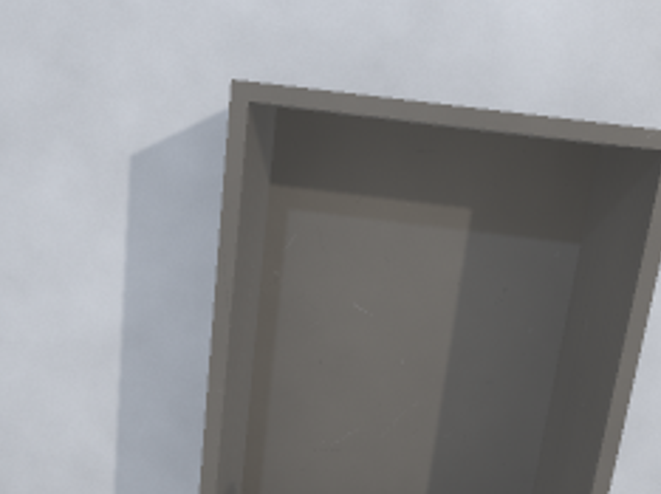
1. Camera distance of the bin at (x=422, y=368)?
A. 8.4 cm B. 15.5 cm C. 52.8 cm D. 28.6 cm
D
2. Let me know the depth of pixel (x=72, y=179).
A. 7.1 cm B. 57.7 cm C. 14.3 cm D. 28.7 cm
D
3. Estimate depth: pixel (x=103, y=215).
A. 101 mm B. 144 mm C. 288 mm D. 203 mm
C
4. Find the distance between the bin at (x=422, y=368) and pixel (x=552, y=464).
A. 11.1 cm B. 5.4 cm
B
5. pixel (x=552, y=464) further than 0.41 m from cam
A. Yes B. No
B
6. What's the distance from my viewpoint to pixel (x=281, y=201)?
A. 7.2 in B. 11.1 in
B
